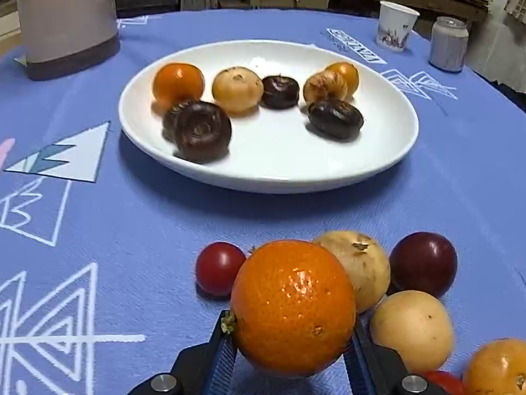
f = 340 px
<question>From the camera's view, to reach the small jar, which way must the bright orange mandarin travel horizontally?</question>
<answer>right</answer>
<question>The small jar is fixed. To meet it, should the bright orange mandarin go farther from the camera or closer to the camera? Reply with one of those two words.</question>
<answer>farther</answer>
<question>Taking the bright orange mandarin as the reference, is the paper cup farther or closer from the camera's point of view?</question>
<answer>farther</answer>
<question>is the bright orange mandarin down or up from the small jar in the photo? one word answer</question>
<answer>down</answer>
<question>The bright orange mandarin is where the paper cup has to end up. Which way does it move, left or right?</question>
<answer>left</answer>
